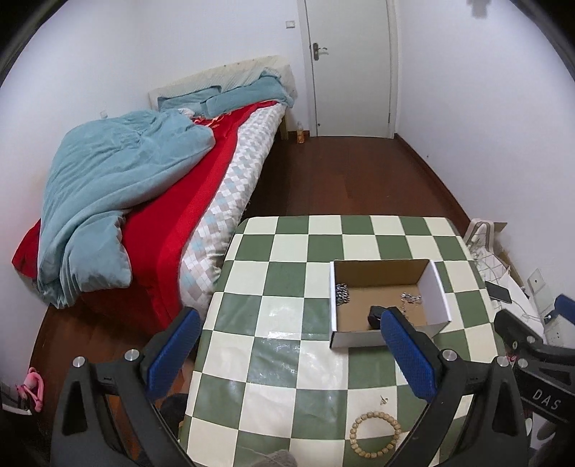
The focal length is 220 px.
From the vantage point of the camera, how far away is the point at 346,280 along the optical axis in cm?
36.1

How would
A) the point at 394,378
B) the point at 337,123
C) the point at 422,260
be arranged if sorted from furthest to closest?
1. the point at 337,123
2. the point at 422,260
3. the point at 394,378

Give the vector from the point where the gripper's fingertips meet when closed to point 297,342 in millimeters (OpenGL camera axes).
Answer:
(12, -117, -186)

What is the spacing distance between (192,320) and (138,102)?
9.069 ft

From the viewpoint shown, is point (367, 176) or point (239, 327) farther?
point (367, 176)

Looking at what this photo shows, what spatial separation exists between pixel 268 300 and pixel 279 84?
189.8 centimetres

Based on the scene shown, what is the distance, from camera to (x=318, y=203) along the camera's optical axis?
1.279 m

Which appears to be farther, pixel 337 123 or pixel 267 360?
pixel 337 123

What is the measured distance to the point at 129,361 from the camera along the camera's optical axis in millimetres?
59

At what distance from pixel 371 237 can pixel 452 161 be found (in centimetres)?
119.5

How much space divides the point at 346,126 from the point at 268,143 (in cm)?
137.7

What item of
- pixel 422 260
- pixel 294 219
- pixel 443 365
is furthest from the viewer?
pixel 294 219

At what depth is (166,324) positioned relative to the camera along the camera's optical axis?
1.505 feet

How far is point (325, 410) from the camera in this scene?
9.31 inches

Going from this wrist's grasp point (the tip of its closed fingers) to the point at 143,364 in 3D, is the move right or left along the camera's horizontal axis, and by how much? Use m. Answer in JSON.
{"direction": "left", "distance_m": 0.054}

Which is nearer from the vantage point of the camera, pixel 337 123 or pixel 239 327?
pixel 239 327

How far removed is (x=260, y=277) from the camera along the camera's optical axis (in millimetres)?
409

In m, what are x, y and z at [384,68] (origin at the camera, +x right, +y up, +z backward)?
(0.905, 1.665, -1.448)

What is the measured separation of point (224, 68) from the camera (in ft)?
5.040

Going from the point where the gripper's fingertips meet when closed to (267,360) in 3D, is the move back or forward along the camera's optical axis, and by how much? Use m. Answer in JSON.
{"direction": "forward", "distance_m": 0.167}

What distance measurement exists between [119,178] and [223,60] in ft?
6.136

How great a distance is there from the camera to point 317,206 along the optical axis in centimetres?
125.5

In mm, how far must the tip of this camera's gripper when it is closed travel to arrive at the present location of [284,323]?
230

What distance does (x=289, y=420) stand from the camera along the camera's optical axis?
229mm

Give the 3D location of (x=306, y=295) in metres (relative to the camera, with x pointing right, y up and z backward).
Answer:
(0.030, -0.089, -0.375)

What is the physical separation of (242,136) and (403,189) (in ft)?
3.550

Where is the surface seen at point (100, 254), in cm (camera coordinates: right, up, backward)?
(-40.4, -2.2, -34.2)
